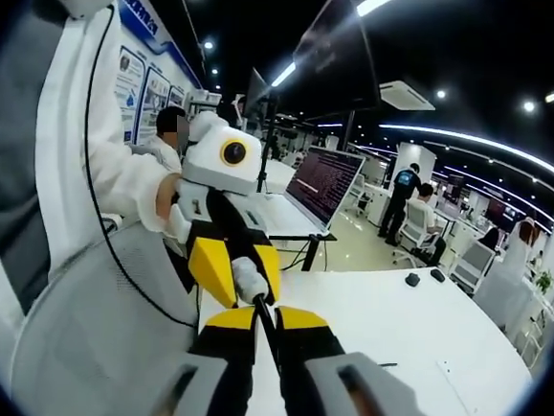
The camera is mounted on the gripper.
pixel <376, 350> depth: 35 cm
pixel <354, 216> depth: 427 cm
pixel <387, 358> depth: 33 cm
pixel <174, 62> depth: 222 cm
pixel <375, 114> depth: 433 cm
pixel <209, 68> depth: 342 cm
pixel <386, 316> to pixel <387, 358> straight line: 16 cm
